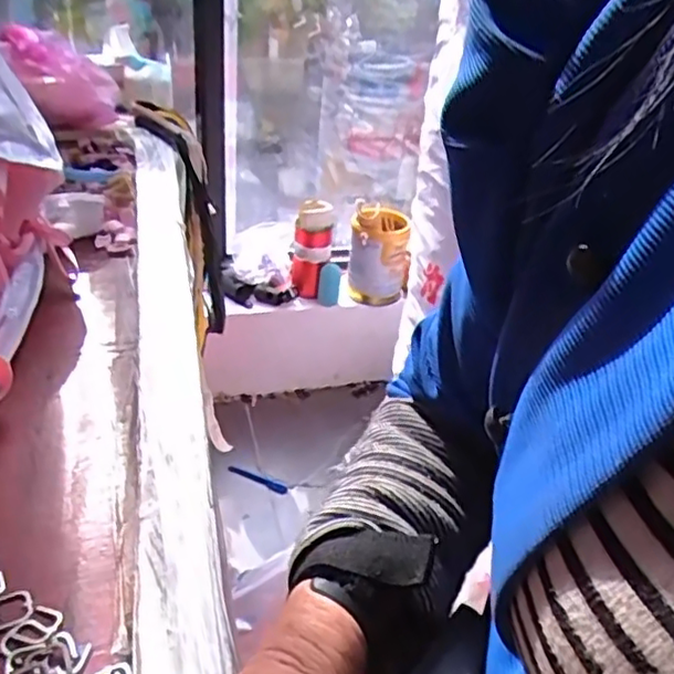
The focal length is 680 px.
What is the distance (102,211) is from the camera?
2.154 ft

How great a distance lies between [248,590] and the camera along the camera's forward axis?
754mm

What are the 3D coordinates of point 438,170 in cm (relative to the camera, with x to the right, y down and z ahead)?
(16.2, -26.7, 109.6)

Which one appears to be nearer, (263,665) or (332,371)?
(263,665)

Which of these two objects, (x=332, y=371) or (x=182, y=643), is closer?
(x=182, y=643)

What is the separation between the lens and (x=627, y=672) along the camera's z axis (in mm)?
157

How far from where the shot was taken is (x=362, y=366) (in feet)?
5.291

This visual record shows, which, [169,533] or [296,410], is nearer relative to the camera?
[169,533]

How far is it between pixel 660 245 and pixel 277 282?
1.351 m

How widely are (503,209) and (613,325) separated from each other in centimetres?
5.9

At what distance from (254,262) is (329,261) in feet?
0.540

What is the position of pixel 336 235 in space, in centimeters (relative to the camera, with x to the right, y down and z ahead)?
(-0.1, -22.3, 150.5)

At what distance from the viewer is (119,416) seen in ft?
1.456

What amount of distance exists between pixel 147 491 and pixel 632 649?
0.899 feet

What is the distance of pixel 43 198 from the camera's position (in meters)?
0.578

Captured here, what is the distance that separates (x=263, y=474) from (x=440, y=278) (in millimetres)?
535

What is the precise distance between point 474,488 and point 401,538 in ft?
0.176

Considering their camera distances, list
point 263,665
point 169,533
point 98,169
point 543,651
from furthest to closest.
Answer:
point 98,169
point 169,533
point 263,665
point 543,651

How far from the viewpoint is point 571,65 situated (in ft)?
0.653

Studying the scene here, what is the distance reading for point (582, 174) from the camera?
20.0 centimetres

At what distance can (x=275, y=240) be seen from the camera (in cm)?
147.3

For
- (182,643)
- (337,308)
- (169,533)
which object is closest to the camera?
(182,643)

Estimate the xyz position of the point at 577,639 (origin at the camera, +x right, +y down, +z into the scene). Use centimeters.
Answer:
(6.0, 7.5, 17.0)
